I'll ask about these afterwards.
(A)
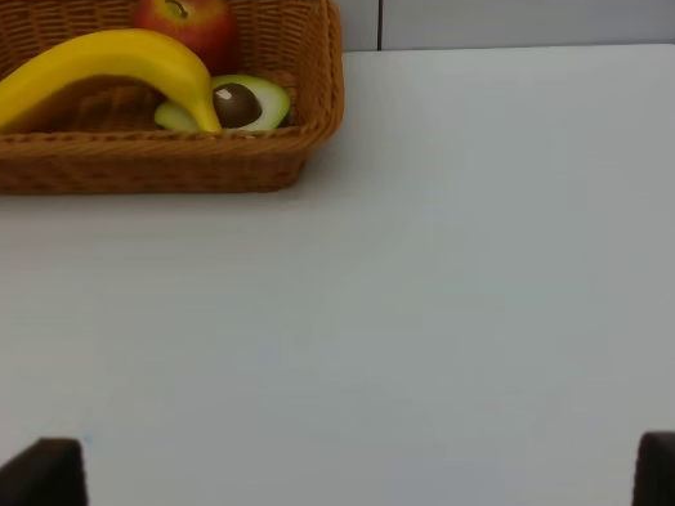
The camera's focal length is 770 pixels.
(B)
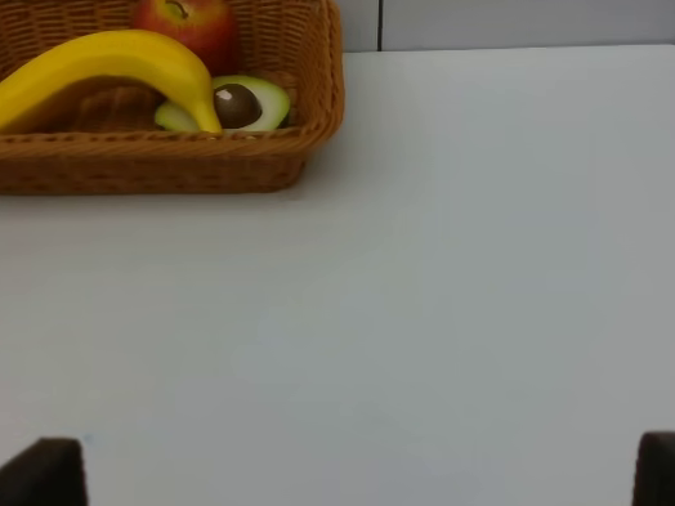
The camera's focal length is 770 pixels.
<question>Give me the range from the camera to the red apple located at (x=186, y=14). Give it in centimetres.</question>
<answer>54.3</answer>
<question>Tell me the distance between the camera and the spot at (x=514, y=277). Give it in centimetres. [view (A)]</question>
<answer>46.1</answer>
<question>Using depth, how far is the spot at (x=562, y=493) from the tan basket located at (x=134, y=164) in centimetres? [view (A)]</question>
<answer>30.6</answer>
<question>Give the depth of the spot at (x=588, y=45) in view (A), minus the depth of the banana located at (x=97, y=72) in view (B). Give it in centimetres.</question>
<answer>13.5</answer>
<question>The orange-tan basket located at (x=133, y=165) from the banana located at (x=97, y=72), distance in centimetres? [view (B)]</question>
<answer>7.0</answer>
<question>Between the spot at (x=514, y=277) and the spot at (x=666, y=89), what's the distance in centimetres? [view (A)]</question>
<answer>23.8</answer>
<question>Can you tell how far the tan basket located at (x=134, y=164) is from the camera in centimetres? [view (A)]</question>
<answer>47.8</answer>
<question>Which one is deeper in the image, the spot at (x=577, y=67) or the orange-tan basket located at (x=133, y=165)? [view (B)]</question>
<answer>spot at (x=577, y=67)</answer>
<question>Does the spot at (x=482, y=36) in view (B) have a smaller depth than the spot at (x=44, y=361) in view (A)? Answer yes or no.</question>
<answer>no</answer>
